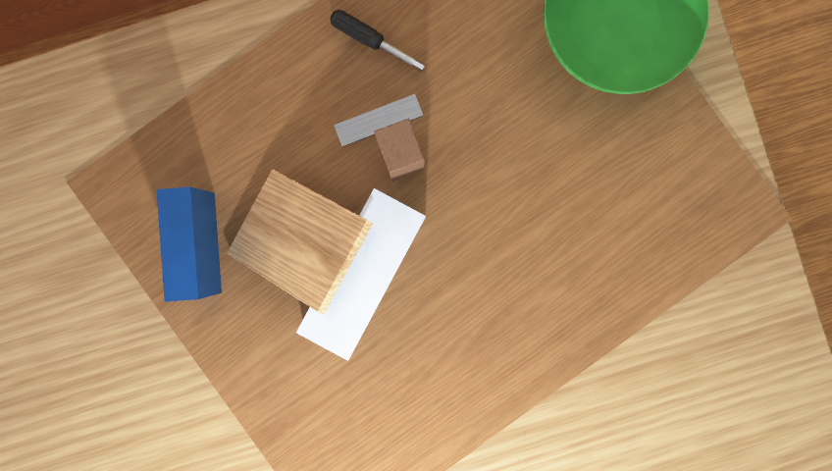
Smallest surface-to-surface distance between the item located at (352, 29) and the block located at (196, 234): 18 cm
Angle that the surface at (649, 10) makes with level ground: 0°
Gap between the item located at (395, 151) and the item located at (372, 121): 1 cm
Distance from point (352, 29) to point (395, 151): 14 cm
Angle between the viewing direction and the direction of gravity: 0°
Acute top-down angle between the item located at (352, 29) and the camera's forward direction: 61°
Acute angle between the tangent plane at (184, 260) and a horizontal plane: 0°
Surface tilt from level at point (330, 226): 29°
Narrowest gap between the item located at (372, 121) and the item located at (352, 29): 2 cm
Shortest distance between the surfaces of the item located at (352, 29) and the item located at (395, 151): 5 cm
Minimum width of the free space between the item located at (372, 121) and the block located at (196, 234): 12 cm
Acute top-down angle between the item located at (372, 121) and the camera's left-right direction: 21°
